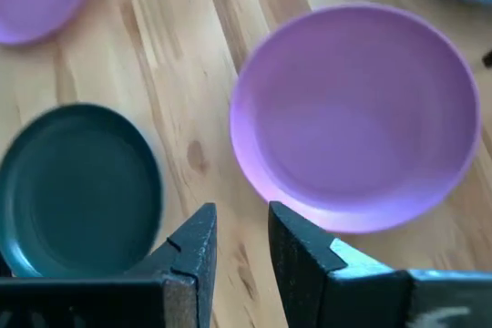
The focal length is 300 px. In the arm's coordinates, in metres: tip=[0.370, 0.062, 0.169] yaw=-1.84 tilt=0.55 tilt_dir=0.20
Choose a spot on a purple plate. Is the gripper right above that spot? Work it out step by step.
Purple plate: pixel (356, 121)
Where the gripper would land: (277, 207)
Offset right in the image: about 0.073 m
Offset up in the image: about 0.078 m
Image right, in the arm's axes = (cos(yaw), sin(yaw)) = (cos(-1.84), sin(-1.84)) = (-0.266, -0.964)
Image up, in the arm's axes = (-sin(yaw), cos(yaw)) = (0.964, -0.266)
Move = offset right * image right + offset up * image up = 0.073 * (-0.266, -0.964) + 0.078 * (0.964, -0.266) = (0.056, -0.091) m
Goal = tip + move = (0.370, 0.062) + (0.056, -0.091) = (0.426, -0.029) m
Length of the move = sqrt(0.056^2 + (-0.091)^2) = 0.107 m
Lined up (within 0.02 m)? 0.107 >= 0.02, so no
